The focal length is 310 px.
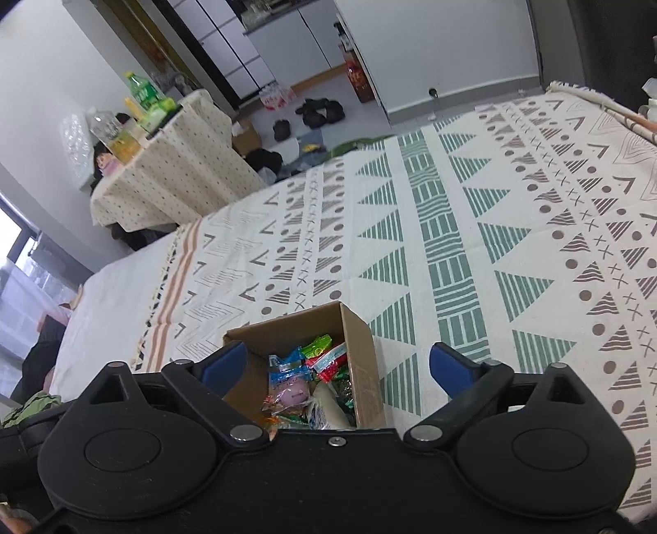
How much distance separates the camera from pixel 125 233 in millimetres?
1249

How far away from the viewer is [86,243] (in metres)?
1.214

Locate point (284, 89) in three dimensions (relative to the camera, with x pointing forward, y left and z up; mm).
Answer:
(2143, 426, 1450)

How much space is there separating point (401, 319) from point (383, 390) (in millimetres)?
87

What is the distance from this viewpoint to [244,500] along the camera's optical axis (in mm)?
38

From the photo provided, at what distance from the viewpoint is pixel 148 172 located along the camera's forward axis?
715 millimetres

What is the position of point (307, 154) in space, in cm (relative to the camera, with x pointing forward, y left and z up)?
(158.0, 15.9, 62.4)

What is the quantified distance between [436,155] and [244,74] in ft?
9.685

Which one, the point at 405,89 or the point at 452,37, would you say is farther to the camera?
the point at 405,89

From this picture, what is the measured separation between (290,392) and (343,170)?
0.438m

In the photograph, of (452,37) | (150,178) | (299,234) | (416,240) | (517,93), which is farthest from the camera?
(517,93)

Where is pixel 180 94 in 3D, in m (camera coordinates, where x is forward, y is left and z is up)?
(2.279, 1.491, 1.659)

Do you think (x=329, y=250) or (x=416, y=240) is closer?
(x=416, y=240)

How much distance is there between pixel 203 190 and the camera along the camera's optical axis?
85.4cm

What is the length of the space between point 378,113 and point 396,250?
4.581 ft

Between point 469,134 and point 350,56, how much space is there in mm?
1511

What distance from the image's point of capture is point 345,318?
0.932 ft

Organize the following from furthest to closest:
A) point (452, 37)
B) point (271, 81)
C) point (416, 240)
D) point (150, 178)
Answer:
point (271, 81) → point (452, 37) → point (150, 178) → point (416, 240)

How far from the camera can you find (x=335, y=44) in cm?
196.9

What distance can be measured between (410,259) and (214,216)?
1.705 feet

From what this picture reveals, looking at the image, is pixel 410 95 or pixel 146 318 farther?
pixel 410 95

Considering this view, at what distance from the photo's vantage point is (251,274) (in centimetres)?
53.3

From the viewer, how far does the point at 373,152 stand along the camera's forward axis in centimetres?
57.6
